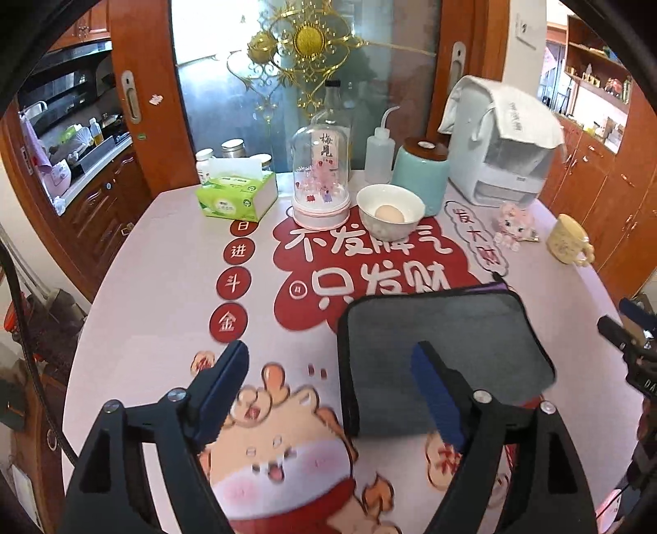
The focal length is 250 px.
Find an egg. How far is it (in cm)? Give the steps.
Pixel: (390, 212)
Edges: (376, 209), (404, 218)
Span in the image = sqrt((404 - 376)^2 + (218 - 209)^2) = 29 px
True span ≈ 4.8 cm
Distance = focal length * true span / span in the image = 250 * 4.8 / 29 = 41.4 cm
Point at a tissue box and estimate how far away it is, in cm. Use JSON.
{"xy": [234, 197], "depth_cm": 40.9}
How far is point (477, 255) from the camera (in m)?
0.401
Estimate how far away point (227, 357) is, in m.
0.091
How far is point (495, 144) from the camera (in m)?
0.374
